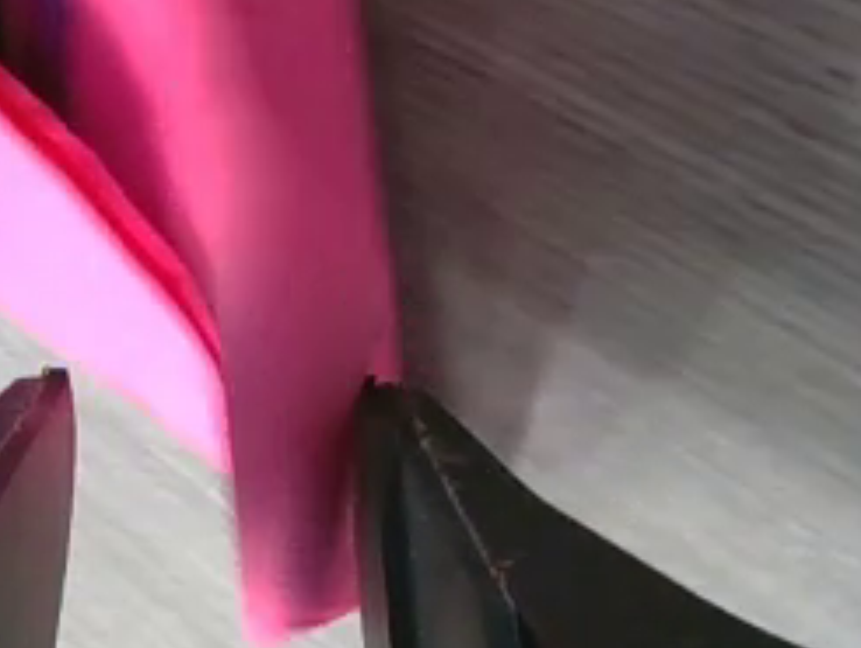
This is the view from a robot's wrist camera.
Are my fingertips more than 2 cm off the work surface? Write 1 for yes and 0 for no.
1.
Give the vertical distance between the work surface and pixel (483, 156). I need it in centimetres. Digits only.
0.0
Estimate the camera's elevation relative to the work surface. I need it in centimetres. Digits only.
11.9
